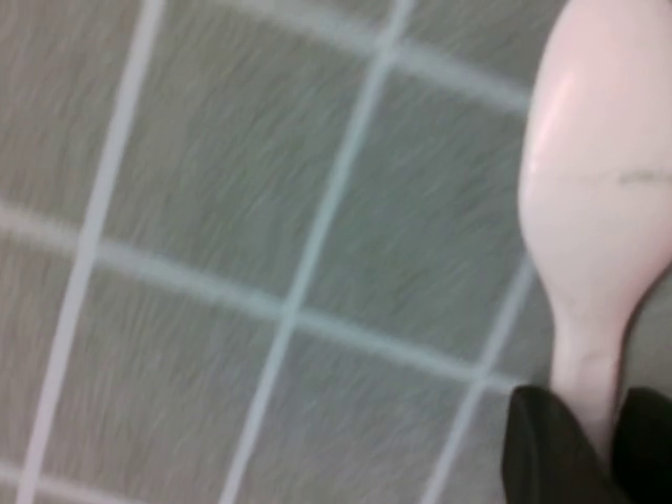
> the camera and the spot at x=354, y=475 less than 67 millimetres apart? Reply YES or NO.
NO
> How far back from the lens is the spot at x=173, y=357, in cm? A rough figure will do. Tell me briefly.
The z-distance from the camera to the spot at x=173, y=357 is 13 centimetres.
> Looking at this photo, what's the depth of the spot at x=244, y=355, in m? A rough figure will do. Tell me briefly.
The spot at x=244, y=355 is at a depth of 0.12 metres.
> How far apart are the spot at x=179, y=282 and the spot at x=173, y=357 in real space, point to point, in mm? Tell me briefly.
As the crow flies, the spot at x=179, y=282 to the spot at x=173, y=357 is 15 millimetres.
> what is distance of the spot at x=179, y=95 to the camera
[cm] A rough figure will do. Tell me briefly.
Seen from the camera, the spot at x=179, y=95 lies at a depth of 11 centimetres.
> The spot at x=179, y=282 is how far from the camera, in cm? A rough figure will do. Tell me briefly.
The spot at x=179, y=282 has a depth from the camera of 12 centimetres.
